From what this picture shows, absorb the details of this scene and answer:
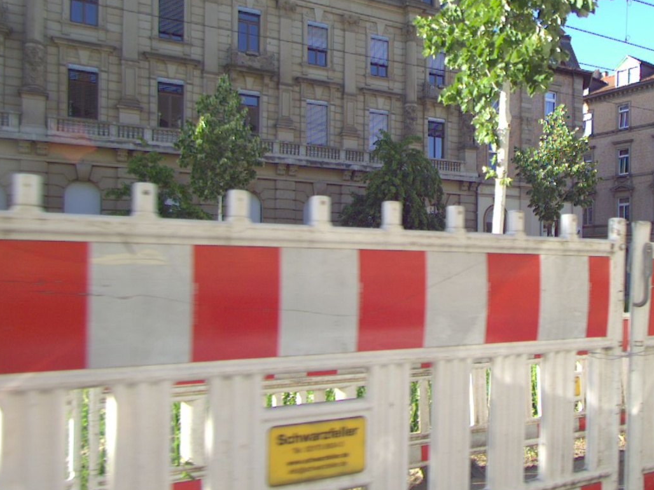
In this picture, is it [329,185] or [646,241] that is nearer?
[329,185]

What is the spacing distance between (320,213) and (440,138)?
8134 millimetres

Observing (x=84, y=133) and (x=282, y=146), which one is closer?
(x=84, y=133)

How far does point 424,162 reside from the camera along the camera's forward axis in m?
26.8

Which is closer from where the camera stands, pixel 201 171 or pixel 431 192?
pixel 201 171

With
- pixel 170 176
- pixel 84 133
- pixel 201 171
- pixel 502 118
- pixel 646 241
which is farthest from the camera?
pixel 646 241

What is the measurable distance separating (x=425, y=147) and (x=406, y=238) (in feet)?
26.8

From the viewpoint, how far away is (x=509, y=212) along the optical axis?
115 feet

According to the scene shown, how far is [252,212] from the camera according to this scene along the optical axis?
2959 cm

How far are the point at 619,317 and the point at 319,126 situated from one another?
88.8 feet

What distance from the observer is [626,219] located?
48052 millimetres

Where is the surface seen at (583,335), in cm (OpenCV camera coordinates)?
(83, 28, 193)

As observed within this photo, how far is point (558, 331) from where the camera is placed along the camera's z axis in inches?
74.3

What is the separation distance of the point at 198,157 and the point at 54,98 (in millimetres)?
15072

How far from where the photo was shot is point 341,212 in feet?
101

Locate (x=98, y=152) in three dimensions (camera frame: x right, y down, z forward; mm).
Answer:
(-9117, -3570, 26797)

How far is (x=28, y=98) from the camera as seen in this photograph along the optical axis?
25.6 meters

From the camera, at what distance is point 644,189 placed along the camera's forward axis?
154ft

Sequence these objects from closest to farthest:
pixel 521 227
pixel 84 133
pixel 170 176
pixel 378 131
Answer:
pixel 170 176 → pixel 84 133 → pixel 378 131 → pixel 521 227

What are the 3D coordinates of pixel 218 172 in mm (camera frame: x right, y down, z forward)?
(-2259, -1469, 13745)

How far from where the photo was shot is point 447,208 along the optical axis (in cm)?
3350

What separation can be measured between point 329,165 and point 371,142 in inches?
109

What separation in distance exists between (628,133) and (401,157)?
1176 inches
